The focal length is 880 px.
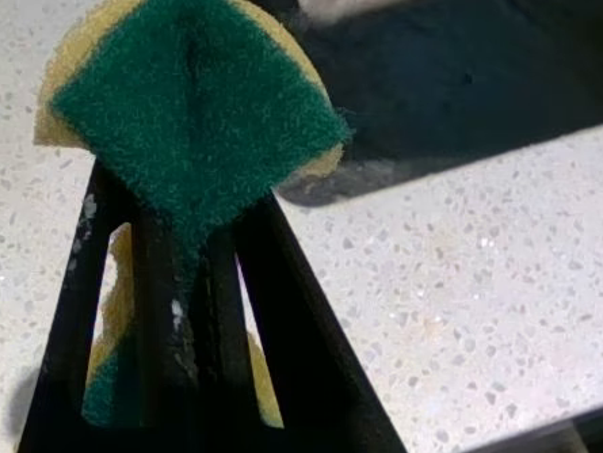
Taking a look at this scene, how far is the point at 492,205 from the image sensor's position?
1.181ft

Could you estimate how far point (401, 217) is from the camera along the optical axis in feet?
1.149

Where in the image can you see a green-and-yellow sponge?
(195, 99)

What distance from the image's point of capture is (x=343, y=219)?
1.125 ft

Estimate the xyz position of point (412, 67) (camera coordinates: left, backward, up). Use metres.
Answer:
(-0.076, -0.672, 0.116)

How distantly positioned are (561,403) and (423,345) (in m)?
0.049

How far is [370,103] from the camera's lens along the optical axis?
650 mm

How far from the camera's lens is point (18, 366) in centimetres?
29.2

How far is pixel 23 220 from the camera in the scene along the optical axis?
316mm

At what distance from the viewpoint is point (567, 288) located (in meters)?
0.351

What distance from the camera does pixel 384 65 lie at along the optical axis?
66.9 cm

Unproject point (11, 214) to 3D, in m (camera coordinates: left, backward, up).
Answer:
(0.108, -0.316, 0.004)
